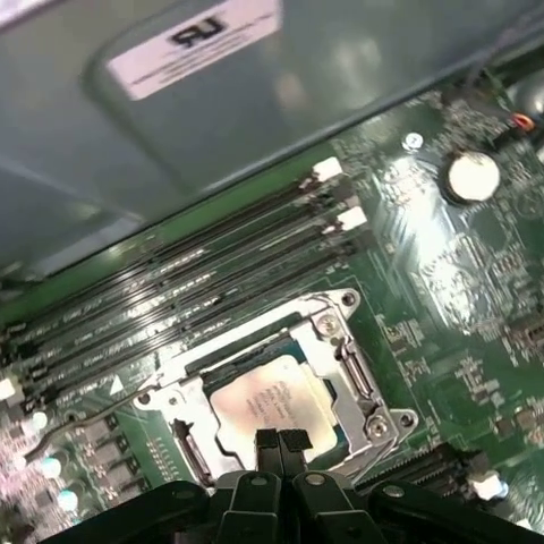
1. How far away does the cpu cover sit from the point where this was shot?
0.180 metres
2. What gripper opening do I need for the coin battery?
0.023 metres
